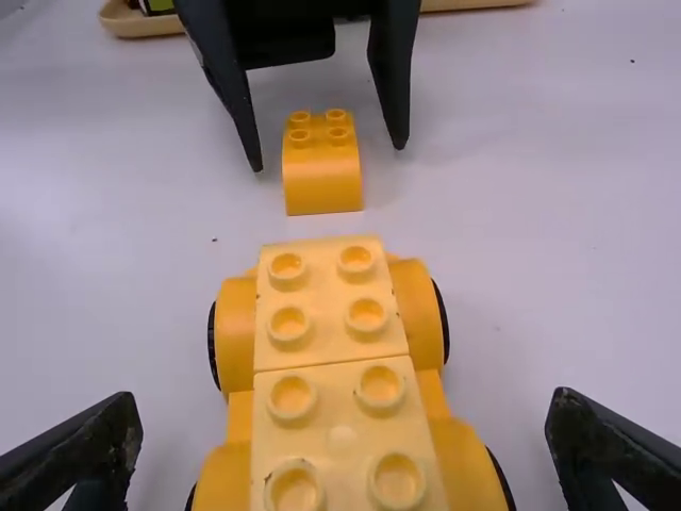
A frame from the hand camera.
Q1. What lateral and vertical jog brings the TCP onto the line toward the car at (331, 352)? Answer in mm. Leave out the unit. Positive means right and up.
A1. (-3, 18)

